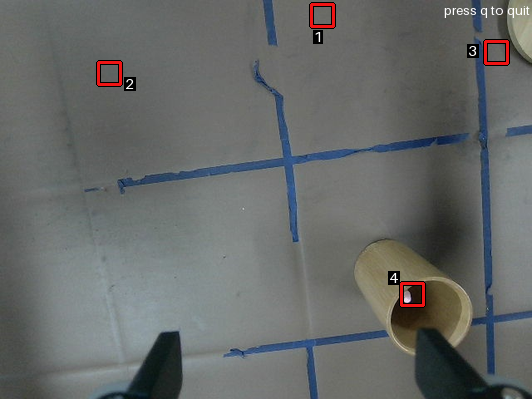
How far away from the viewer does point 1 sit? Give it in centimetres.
43.7 centimeters
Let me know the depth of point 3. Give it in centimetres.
44.5 centimeters
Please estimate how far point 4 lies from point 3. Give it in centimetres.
29.9 centimeters
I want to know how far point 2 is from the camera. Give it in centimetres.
44.5 centimeters
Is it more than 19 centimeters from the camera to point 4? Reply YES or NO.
YES
